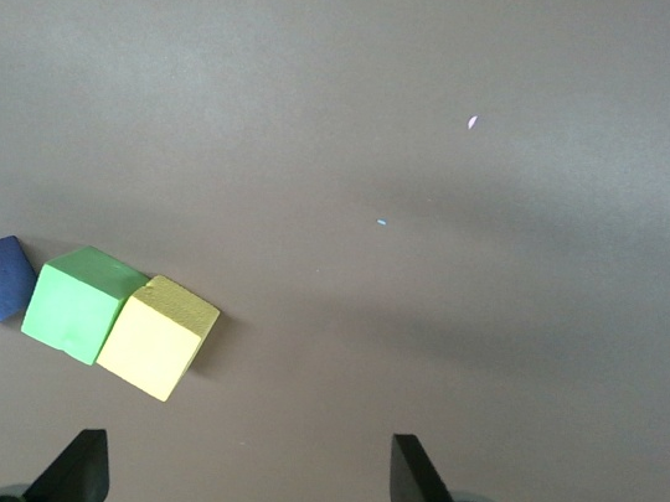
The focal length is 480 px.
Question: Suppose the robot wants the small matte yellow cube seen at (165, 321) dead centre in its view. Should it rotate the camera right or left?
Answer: Left.

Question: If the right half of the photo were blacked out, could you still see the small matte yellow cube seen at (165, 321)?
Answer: Yes.

